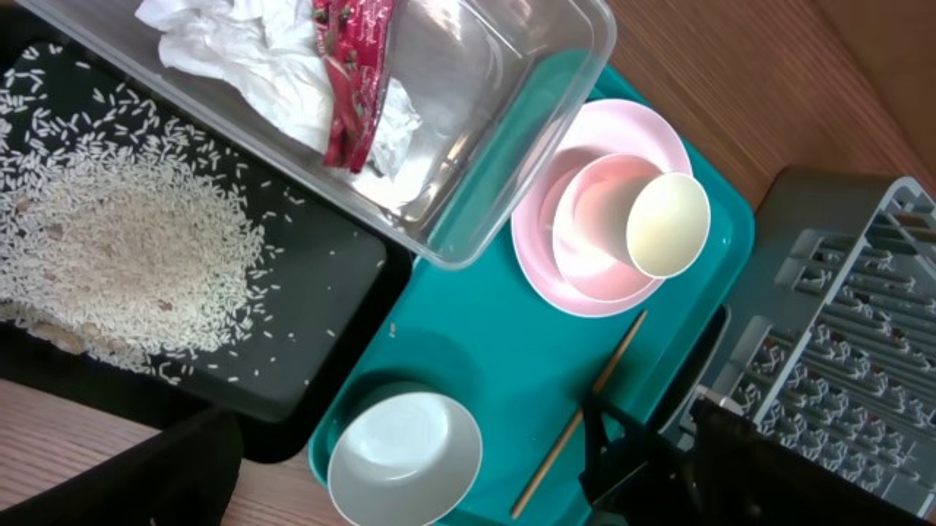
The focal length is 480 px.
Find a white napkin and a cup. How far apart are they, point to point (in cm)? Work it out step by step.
White napkin: pixel (236, 41), depth ≈ 27.5 cm
Cup: pixel (641, 216), depth ≈ 33.5 cm
Gap across the image ≈ 27.5 cm
Depth gap = 33.5 - 27.5 = 6.0 cm
Distance = √(gap across the image² + depth gap²) = √(27.5² + 6.0²) = 28.1 cm
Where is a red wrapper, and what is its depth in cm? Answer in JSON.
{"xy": [353, 21], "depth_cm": 28.1}
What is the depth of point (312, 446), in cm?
36.6
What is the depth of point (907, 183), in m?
0.414
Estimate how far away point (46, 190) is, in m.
0.286
